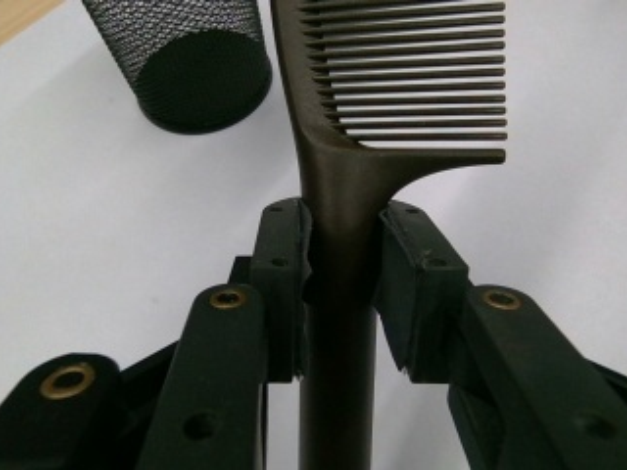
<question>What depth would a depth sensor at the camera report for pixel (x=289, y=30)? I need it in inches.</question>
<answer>4.1 inches</answer>
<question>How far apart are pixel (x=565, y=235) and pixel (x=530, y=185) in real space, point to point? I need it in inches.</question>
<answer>1.2 inches</answer>
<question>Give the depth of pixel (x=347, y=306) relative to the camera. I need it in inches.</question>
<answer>3.9 inches</answer>
